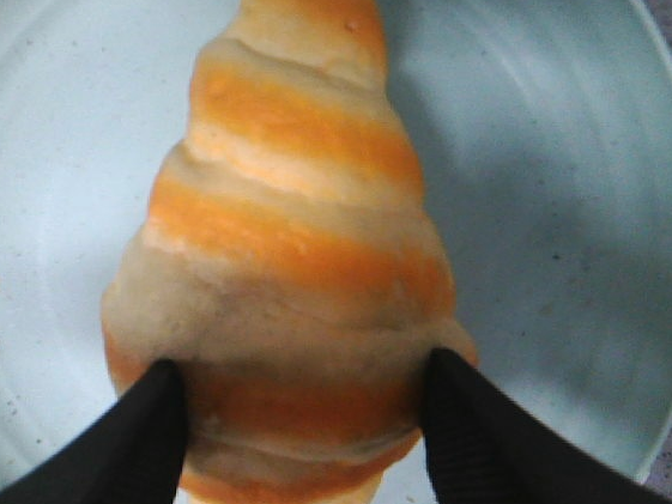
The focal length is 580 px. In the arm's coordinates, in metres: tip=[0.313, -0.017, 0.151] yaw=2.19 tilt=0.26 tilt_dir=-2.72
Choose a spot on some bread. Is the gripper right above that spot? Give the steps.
Bread: at (285, 272)
Spot straight below the gripper: (311, 400)
Offset right in the image ~ -0.004 m
Offset up in the image ~ 0.027 m
Image right, in the arm's axes = (cos(yaw), sin(yaw)) = (cos(2.19), sin(2.19)) = (-0.580, 0.814)
Image up, in the arm's axes = (-sin(yaw), cos(yaw)) = (-0.814, -0.580)
Move = offset right * image right + offset up * image up = -0.004 * (-0.580, 0.814) + 0.027 * (-0.814, -0.580) = (-0.020, -0.019) m
New position = tip + move = (0.313, -0.017) + (-0.020, -0.019) = (0.293, -0.036) m
Distance to move = sqrt((-0.020)**2 + (-0.019)**2) = 0.028 m
Lined up (within 0.02 m)? 0.028 >= 0.02, so no
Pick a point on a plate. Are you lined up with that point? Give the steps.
Plate: at (538, 92)
Spot straight below the gripper: (311, 400)
Offset right in the image ~ 0.064 m
Offset up in the image ~ 0.064 m
Image right, in the arm's axes = (cos(yaw), sin(yaw)) = (cos(2.19), sin(2.19)) = (-0.580, 0.814)
Image up, in the arm's axes = (-sin(yaw), cos(yaw)) = (-0.814, -0.580)
Move = offset right * image right + offset up * image up = 0.064 * (-0.580, 0.814) + 0.064 * (-0.814, -0.580) = (-0.089, 0.015) m
New position = tip + move = (0.313, -0.017) + (-0.089, 0.015) = (0.224, -0.002) m
Distance to move = sqrt((-0.089)**2 + 0.015**2) = 0.090 m
Lined up (within 0.02 m)? 0.090 >= 0.02, so no
